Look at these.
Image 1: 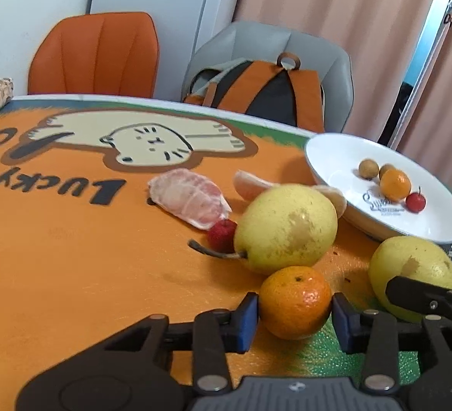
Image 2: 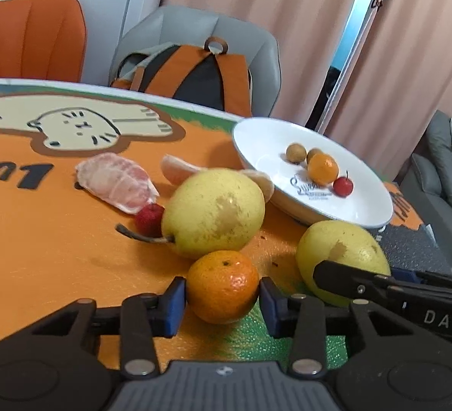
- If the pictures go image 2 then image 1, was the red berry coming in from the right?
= no
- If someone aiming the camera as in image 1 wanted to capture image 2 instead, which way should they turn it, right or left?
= right
